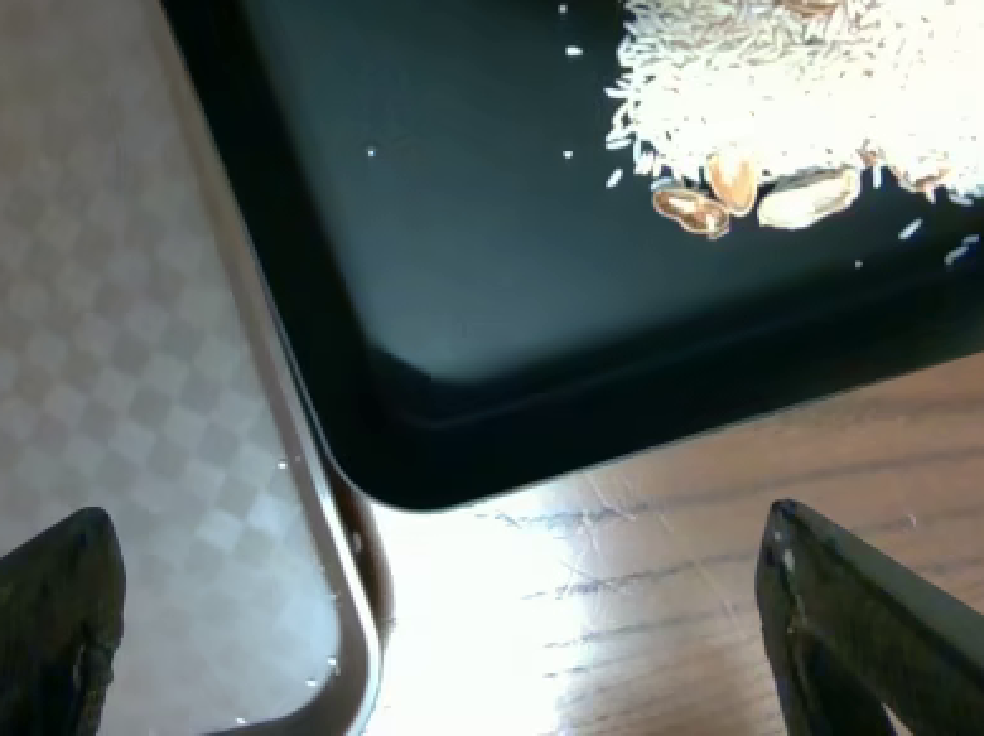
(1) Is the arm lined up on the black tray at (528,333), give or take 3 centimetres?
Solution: No
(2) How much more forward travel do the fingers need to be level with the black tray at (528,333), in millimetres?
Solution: 142 millimetres
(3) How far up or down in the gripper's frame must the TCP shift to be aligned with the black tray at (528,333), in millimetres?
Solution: 44 millimetres down
